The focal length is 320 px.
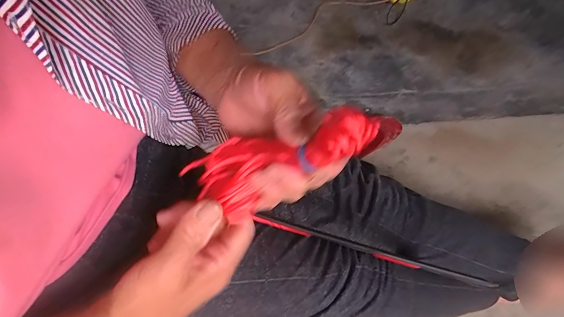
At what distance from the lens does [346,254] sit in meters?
0.461

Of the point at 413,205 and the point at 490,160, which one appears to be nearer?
the point at 413,205

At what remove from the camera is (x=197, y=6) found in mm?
343

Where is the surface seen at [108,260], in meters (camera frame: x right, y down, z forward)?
(-0.158, 0.093, 0.295)

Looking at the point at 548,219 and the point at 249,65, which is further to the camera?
the point at 548,219

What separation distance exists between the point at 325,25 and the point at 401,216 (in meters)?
1.023

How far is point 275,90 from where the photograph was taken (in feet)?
0.805

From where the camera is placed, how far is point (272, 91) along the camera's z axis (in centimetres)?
24.5

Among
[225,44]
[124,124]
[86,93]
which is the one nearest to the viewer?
[86,93]

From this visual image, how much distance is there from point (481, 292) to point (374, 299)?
0.218m

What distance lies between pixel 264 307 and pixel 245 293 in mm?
37

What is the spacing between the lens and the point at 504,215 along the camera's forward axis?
785 millimetres

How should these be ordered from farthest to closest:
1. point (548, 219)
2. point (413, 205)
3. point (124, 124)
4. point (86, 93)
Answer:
1. point (548, 219)
2. point (413, 205)
3. point (124, 124)
4. point (86, 93)

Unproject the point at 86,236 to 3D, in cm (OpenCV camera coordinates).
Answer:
(-16.3, 6.5, 27.0)

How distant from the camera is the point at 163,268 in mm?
215

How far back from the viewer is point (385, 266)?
0.486 meters

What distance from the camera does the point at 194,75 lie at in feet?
1.066

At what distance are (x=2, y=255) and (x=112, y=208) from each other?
3.34 inches

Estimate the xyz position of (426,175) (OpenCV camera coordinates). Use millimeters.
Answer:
(401, 46, 898)

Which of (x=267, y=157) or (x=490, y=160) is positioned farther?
(x=490, y=160)

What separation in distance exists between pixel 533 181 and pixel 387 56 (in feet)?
2.017

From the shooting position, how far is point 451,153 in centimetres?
86.6

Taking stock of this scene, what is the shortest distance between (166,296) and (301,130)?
0.147 m
